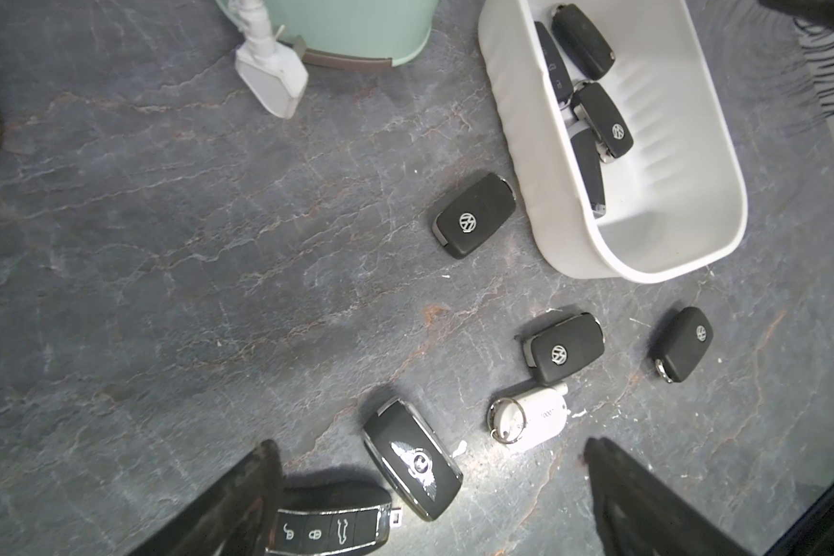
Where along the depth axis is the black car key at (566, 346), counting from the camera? It's about 8.9 inches away.
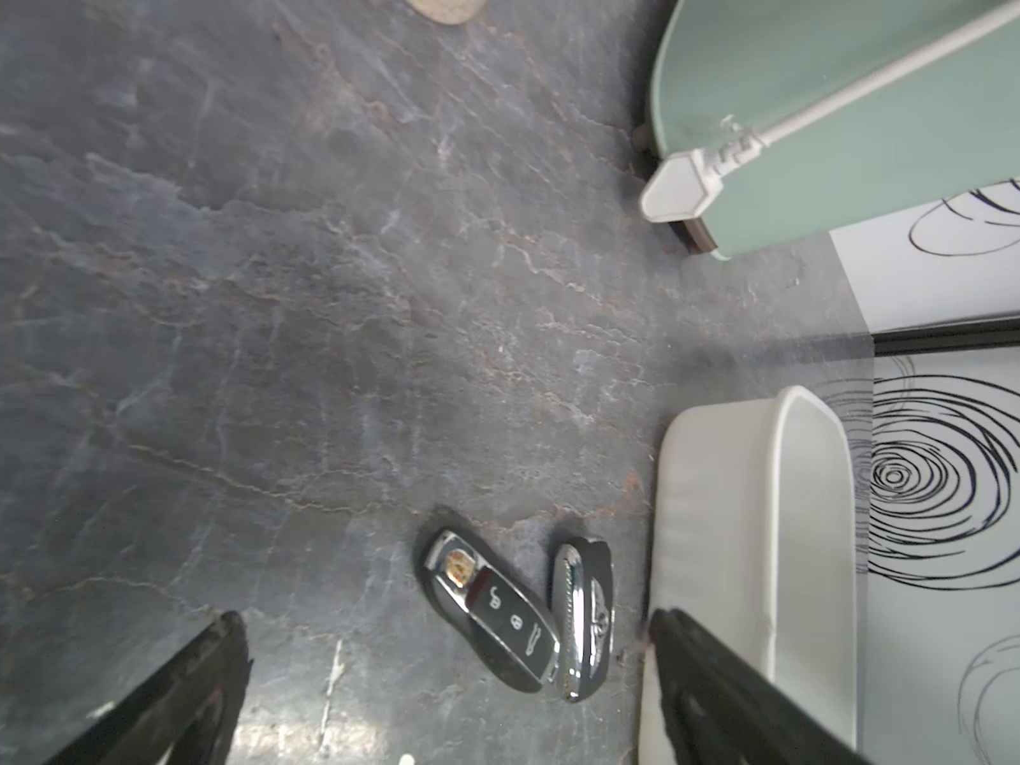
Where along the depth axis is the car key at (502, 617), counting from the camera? It's about 6.2 inches away.
